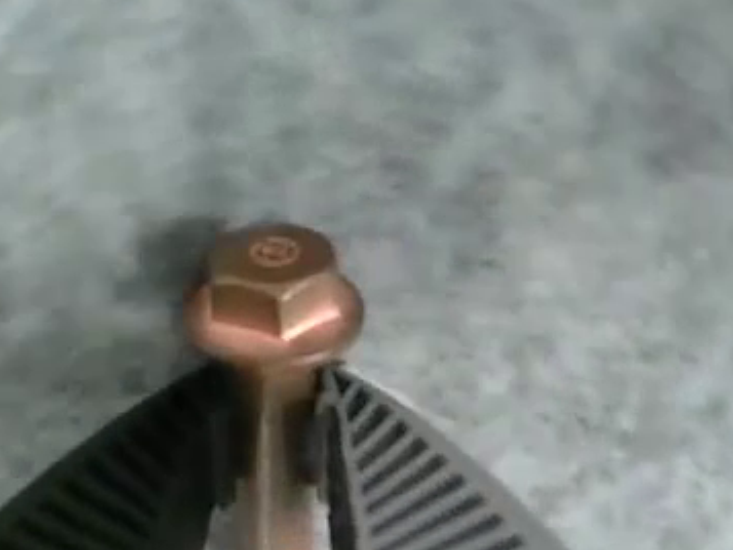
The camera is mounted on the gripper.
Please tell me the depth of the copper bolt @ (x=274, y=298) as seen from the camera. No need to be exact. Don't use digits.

ten centimetres

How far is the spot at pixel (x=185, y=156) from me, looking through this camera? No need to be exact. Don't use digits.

ten centimetres

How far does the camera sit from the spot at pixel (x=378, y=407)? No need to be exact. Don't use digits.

eleven centimetres

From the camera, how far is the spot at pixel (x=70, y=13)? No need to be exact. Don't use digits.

nine centimetres

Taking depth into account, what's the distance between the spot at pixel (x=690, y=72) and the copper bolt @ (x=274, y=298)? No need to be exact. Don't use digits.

five centimetres

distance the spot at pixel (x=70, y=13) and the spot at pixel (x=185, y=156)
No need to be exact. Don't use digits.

two centimetres

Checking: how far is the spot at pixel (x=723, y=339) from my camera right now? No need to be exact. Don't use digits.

twelve centimetres

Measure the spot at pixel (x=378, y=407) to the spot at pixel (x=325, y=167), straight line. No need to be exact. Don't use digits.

three centimetres

